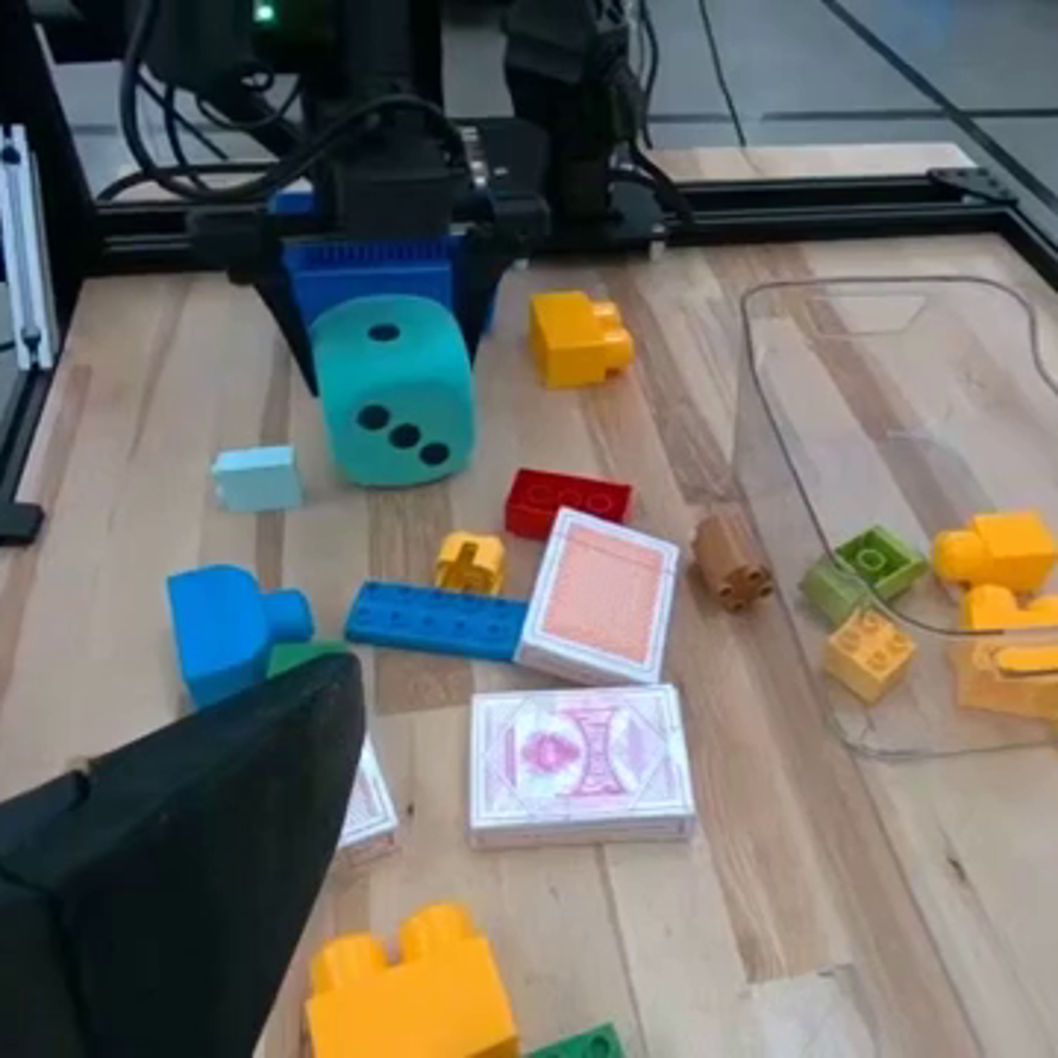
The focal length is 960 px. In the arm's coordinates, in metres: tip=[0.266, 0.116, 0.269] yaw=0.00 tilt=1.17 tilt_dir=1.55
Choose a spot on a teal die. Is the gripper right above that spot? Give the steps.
Teal die: at (389, 348)
Where the gripper would land: below the image
Gap right in the image ≈ -0.128 m
Gap up in the image ≈ 0.364 m
Image right, in the arm's axes = (cos(yaw), sin(yaw)) = (cos(0.00), sin(0.00)) = (1.000, 0.000)
Image up, in the arm's axes = (-sin(yaw), cos(yaw)) = (0.000, 1.000)
Move = gap right × image right + gap up × image up = -0.128 × (1.000, 0.000) + 0.364 × (0.000, 1.000) = (-0.128, 0.364) m
Goal = tip + move = (0.266, 0.116) + (-0.128, 0.364) = (0.138, 0.480) m
Length of the move = √((-0.128)² + 0.364²) = 0.386 m
Lined up (within 0.02 m)? 0.386 ≥ 0.02, so no
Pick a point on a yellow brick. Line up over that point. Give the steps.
Yellow brick: at (868, 648)
Where the gripper would land: below the image
Gap right in the image ≈ 0.099 m
Gap up in the image ≈ 0.190 m
Image right, in the arm's axes = (cos(yaw), sin(yaw)) = (cos(0.00), sin(0.00)) = (1.000, 0.000)
Image up, in the arm's axes = (-sin(yaw), cos(yaw)) = (0.000, 1.000)
Move = gap right × image right + gap up × image up = 0.099 × (1.000, 0.000) + 0.190 × (0.000, 1.000) = (0.099, 0.190) m
Goal = tip + move = (0.266, 0.116) + (0.099, 0.190) = (0.365, 0.306) m
Length of the move = √(0.099² + 0.190²) = 0.214 m
Lined up before the move (within 0.02 m)? 0.214 ≥ 0.02, so no
